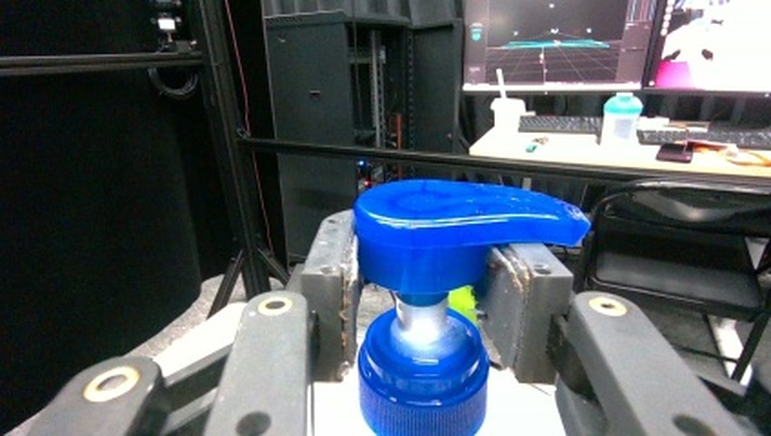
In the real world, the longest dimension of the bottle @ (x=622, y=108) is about 133 mm.
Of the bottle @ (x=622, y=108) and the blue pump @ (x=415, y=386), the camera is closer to the blue pump.
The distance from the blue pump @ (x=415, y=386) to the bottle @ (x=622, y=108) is 1159 mm.
